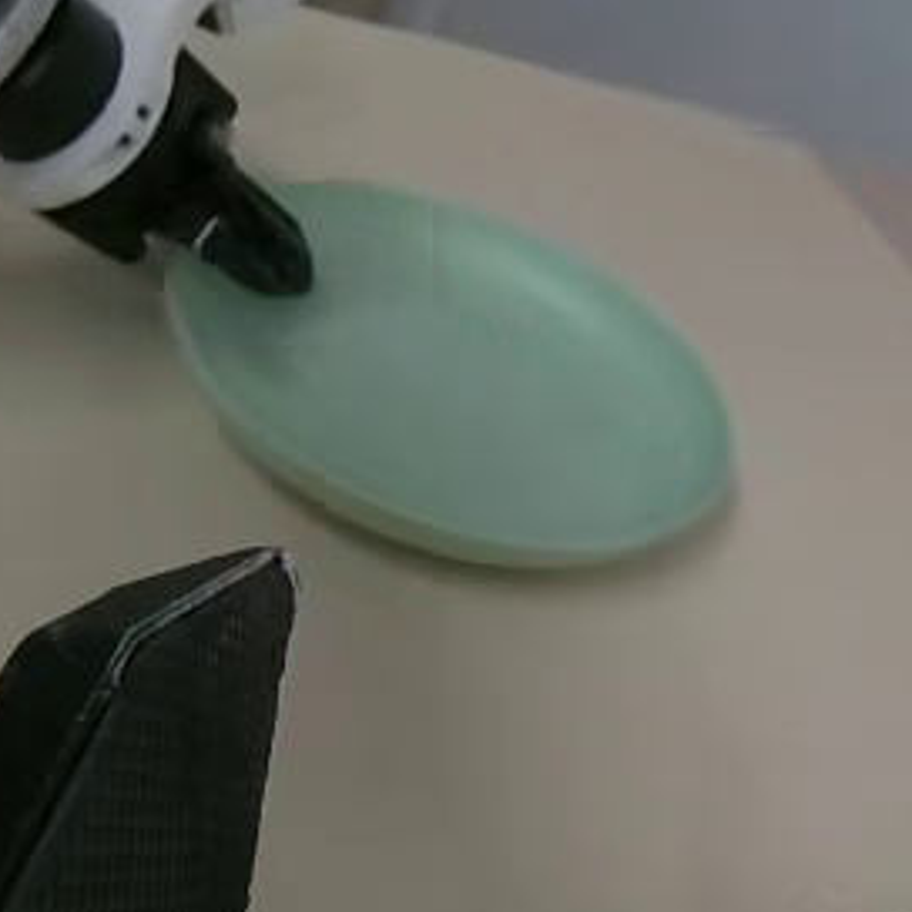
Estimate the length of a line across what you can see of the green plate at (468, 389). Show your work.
Real span ≈ 19.7 cm
Edge pixels: (173, 258), (721, 502)
Span in pixels = √((721 - 173)² + (502 - 258)²) = 600 px
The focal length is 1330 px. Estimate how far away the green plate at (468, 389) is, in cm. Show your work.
Distance = focal length × real span / span in pixels = 1330 × 19.7 / 600 = 43.7 cm
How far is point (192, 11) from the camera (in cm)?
37.2
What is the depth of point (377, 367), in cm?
44.3
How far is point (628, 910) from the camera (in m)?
0.317
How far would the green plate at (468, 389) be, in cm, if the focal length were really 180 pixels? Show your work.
Distance = focal length × real span / span in pixels = 180 × 19.7 / 600 = 5.9 cm
